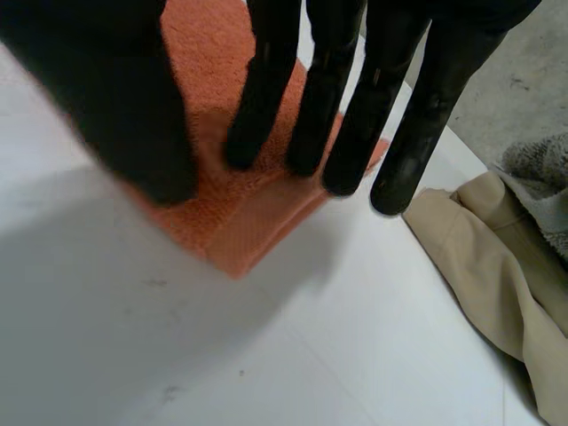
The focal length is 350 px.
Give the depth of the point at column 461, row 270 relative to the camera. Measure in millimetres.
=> about 223 millimetres
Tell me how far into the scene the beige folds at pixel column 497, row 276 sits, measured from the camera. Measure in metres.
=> about 0.212 metres
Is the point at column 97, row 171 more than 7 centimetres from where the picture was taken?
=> yes
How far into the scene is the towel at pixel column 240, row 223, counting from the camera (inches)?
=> about 5.0 inches
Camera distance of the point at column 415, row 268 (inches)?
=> about 8.6 inches
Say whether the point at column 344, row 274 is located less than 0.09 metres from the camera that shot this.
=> no
